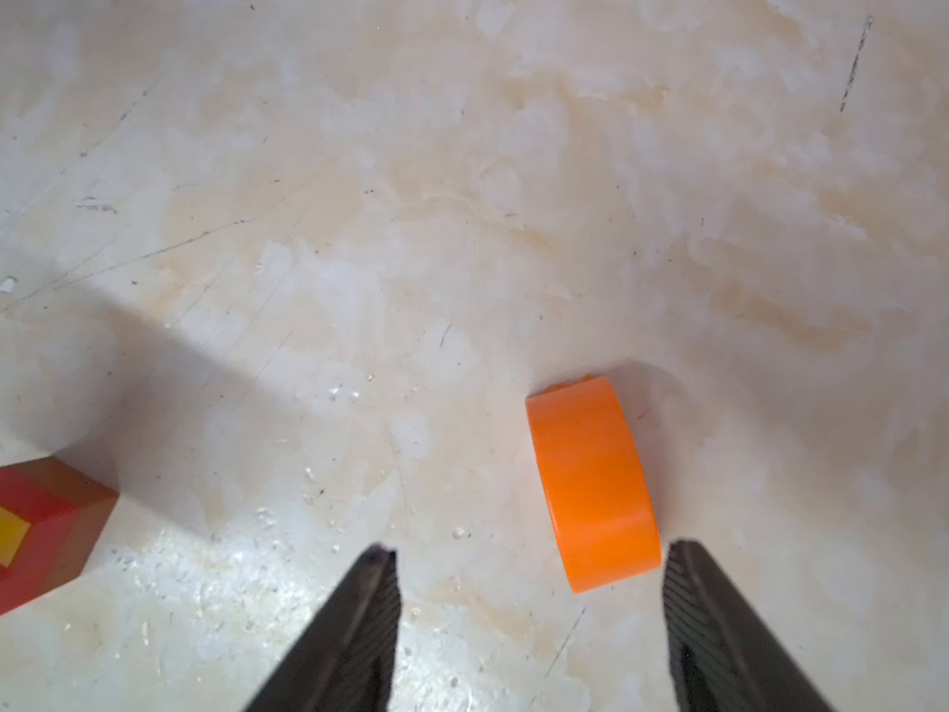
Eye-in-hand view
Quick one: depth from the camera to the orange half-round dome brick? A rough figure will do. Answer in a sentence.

The distance between the lens and the orange half-round dome brick is 7 inches.

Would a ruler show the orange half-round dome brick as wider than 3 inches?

no

